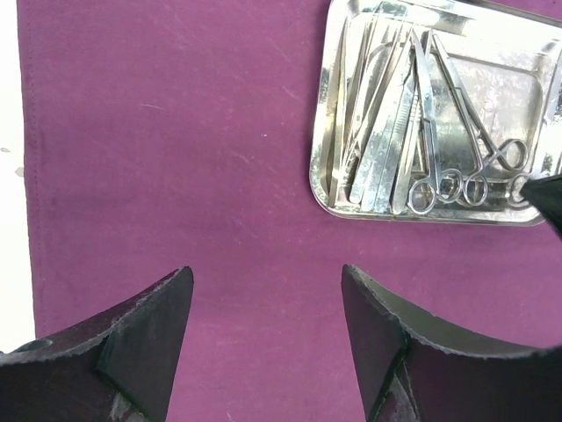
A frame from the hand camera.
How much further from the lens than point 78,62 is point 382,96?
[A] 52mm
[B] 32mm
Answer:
A
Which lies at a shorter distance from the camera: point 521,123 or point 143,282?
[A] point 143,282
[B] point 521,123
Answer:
A
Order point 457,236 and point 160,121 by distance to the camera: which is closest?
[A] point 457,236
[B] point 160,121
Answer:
B
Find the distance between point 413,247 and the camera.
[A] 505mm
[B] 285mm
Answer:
B
